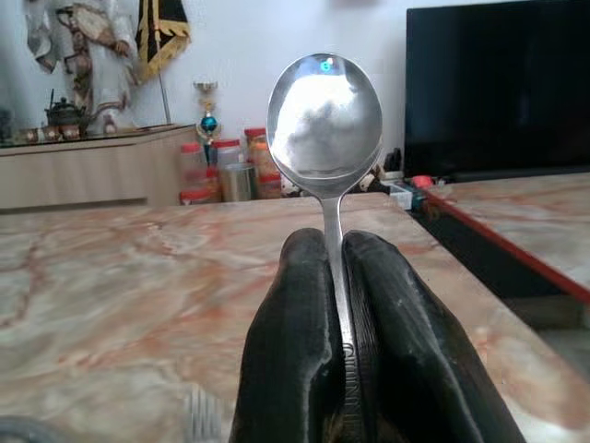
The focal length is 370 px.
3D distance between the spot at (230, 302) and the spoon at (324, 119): 345 millimeters.
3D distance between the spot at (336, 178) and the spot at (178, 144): 1222 millimeters.
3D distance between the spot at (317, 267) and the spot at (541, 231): 616 millimeters.
